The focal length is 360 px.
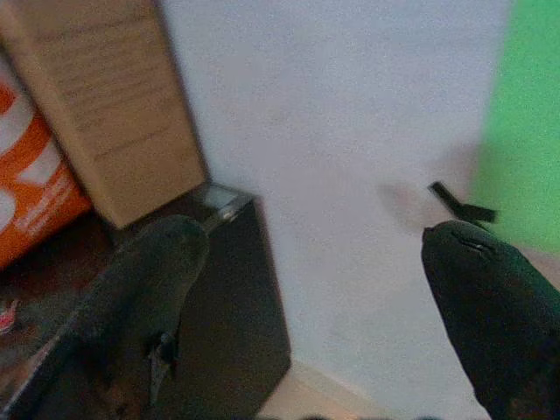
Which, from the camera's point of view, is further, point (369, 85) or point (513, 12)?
point (369, 85)

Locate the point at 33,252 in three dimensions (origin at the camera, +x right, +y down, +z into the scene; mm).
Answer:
(-369, 61, 529)

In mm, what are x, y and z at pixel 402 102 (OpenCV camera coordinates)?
(127, -114, 371)

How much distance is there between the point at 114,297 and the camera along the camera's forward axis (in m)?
0.063

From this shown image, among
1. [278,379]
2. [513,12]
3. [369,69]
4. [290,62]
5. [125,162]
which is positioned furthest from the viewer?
[278,379]

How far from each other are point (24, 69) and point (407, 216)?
1.691ft

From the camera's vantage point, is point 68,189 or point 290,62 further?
point 68,189

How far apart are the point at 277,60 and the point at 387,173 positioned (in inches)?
7.57

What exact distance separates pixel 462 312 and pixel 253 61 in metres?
0.442

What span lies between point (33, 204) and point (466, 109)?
55.9cm

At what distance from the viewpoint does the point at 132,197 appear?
0.540 metres

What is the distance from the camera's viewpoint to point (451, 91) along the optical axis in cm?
33.6

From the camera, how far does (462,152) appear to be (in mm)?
361

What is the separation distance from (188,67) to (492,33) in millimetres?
398

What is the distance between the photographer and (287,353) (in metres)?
0.830

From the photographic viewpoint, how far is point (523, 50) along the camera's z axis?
0.935 feet

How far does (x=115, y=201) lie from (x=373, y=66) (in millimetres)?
399

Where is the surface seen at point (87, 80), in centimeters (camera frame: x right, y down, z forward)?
(-24.3, -16.4, 44.3)

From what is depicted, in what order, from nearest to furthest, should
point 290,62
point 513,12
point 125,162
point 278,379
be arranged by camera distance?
point 513,12, point 290,62, point 125,162, point 278,379

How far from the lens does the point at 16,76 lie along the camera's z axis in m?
0.477

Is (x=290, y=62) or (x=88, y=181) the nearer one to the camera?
(x=290, y=62)

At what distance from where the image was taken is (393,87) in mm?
368

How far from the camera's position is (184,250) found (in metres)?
0.087
